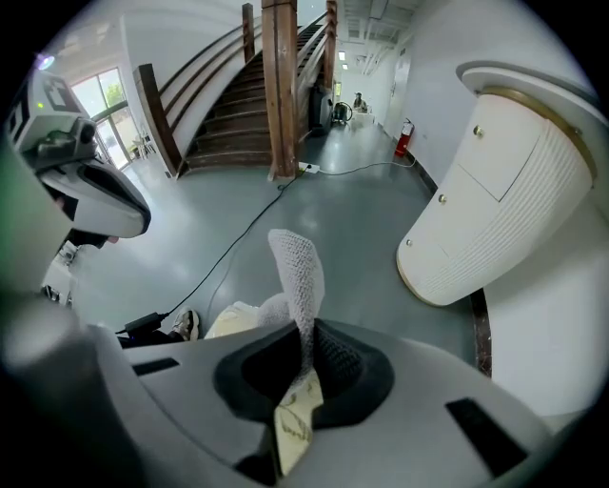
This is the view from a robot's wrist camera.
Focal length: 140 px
From this vantage point, how far off is the spot at pixel 412,315 in mm? Just the number.
500

Range to the spot at pixel 359,159 in mm? Just the number.
1362

Is the spot at pixel 328,241 farther from the camera than the cloth at pixel 298,261?
Yes.

The spot at pixel 395,126 and the spot at pixel 384,301: which of them is farther from the lens?
spot at pixel 395,126

the depth at the spot at pixel 370,254 in mm? Just the number.
676

